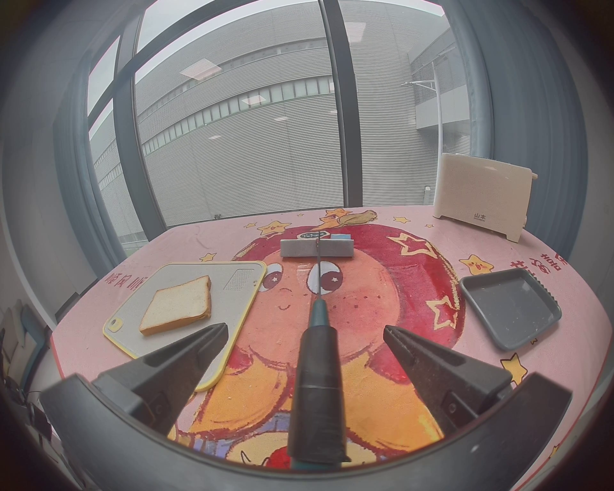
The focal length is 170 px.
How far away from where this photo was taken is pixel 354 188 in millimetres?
683

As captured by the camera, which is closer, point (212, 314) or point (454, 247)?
point (212, 314)

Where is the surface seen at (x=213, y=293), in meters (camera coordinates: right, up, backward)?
(-0.127, -0.067, -0.205)

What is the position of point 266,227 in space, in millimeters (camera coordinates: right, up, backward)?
(-98, 44, -408)

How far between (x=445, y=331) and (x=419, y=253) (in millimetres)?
143

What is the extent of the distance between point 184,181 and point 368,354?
1.530 meters

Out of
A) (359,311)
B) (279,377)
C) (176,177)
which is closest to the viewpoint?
(279,377)

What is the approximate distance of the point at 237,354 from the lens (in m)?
0.133

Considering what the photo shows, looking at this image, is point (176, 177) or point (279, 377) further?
point (176, 177)

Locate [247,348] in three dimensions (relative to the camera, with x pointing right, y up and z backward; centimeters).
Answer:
(-5.5, -9.9, -13.8)

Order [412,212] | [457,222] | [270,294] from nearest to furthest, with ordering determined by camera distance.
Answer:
[270,294]
[457,222]
[412,212]

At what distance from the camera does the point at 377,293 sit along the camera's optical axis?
0.181 meters

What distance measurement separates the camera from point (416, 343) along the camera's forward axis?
67 mm

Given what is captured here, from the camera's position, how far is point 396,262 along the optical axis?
0.226 metres

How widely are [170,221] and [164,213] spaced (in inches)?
4.25

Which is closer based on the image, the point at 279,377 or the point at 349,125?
the point at 279,377

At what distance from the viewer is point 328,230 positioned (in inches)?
13.73

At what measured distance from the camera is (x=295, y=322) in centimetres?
16.2

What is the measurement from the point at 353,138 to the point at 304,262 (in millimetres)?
593

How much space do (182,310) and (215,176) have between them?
1178 millimetres

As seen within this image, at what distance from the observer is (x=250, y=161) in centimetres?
99.3

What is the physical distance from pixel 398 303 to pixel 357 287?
52 millimetres

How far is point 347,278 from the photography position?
0.213m
